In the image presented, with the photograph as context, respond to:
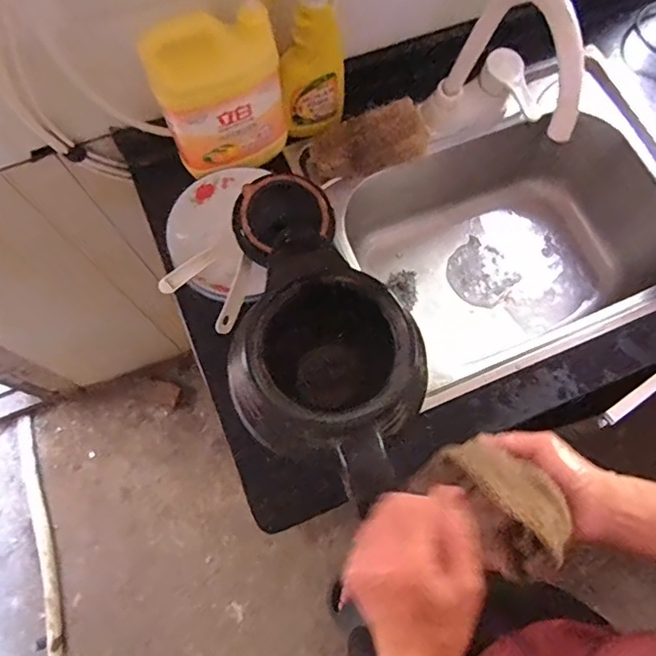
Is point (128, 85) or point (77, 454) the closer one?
point (128, 85)

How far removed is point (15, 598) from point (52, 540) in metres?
0.138

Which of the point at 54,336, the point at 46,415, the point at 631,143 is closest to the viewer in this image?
the point at 631,143

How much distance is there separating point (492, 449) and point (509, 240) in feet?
1.794

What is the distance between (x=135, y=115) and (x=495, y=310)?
0.603 meters

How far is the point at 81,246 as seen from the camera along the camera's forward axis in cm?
87.5

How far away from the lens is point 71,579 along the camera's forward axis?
3.959 ft

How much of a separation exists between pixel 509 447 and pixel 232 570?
3.210 ft

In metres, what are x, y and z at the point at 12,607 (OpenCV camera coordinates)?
(-0.726, 0.644, 1.184)

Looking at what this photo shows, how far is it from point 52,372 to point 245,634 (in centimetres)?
72.8

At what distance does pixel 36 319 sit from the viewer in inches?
40.01

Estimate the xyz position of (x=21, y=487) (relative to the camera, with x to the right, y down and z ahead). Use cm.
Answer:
(-76.5, 40.1, 129.1)

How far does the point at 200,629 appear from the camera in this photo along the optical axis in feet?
3.434

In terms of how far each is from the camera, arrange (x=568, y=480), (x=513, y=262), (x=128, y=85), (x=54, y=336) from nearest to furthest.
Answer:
(x=568, y=480)
(x=128, y=85)
(x=513, y=262)
(x=54, y=336)

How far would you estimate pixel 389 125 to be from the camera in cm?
67.3

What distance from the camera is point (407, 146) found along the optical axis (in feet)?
2.257

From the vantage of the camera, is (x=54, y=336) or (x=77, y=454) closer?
(x=54, y=336)

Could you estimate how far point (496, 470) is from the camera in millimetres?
428

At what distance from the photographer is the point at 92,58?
57.3 centimetres

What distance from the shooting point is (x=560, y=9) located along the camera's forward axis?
45.1 cm

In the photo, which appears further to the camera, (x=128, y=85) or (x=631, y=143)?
(x=631, y=143)

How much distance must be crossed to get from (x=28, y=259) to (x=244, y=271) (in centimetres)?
47.9

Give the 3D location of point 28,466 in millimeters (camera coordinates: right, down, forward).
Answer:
(-761, 354, 1312)
